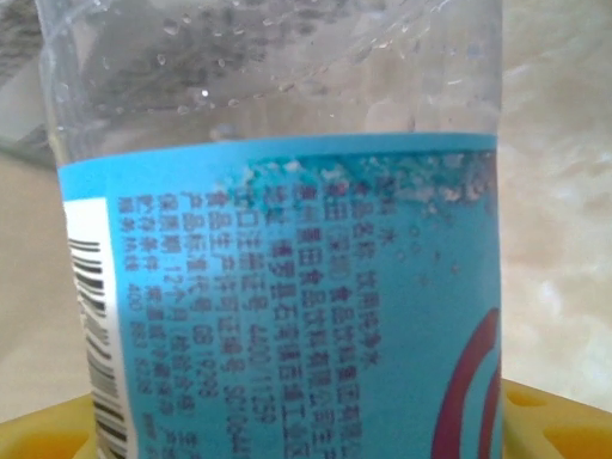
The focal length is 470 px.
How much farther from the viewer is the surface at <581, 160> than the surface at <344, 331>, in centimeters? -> 19.7 centimeters
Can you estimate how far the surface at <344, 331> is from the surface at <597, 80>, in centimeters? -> 27.2 centimeters
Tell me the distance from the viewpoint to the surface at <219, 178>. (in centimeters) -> 4.9 centimeters
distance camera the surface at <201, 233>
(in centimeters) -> 5.0 centimeters
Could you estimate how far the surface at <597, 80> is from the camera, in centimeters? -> 25.3 centimeters
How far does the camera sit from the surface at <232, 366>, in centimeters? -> 5.1 centimeters
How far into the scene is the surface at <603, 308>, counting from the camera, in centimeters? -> 22.4 centimeters
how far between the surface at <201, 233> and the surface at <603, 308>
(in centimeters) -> 23.6 centimeters
